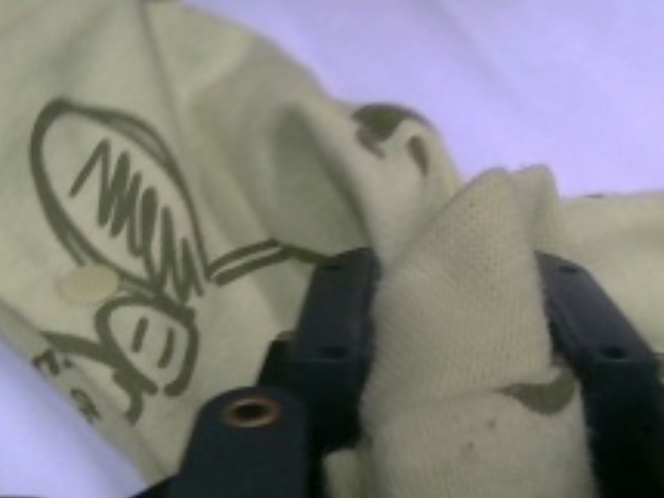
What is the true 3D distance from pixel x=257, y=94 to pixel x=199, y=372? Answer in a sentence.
From pixel x=257, y=94 to pixel x=199, y=372 it is 7.3 cm.
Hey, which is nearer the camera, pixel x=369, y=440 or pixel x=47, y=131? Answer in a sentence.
Between pixel x=47, y=131 and pixel x=369, y=440, the nearer to the camera turns out to be pixel x=369, y=440.
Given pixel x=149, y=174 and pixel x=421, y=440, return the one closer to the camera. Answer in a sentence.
The nearer to the camera, of pixel x=149, y=174 and pixel x=421, y=440, is pixel x=421, y=440.
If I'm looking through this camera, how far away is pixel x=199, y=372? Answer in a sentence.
The depth of pixel x=199, y=372 is 9.6 cm.
